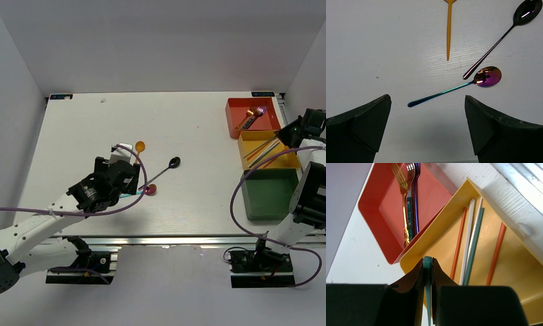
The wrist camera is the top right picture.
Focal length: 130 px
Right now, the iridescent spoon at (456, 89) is 15.5 cm from the gripper tips.
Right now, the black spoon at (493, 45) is 21.4 cm from the gripper tips.
